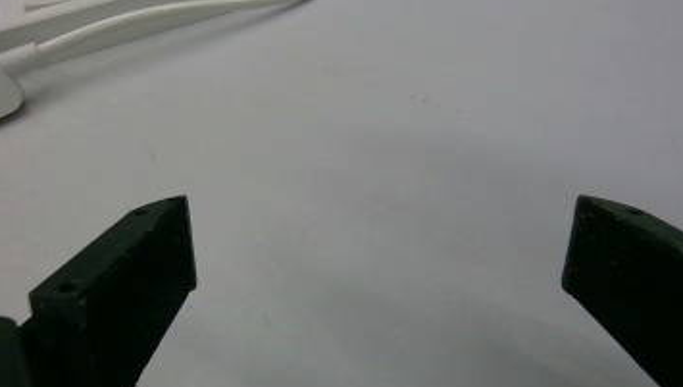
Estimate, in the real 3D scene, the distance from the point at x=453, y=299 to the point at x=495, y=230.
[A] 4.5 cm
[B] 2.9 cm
[B]
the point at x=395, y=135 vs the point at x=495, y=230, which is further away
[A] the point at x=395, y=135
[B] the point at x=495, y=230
[A]
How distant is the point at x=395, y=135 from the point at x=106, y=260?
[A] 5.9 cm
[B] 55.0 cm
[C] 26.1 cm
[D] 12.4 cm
[D]
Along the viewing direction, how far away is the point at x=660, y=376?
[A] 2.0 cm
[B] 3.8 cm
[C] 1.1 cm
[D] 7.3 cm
[D]
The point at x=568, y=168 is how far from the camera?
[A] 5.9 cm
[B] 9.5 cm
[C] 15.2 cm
[C]
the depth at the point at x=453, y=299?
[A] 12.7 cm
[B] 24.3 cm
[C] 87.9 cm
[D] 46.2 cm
[A]
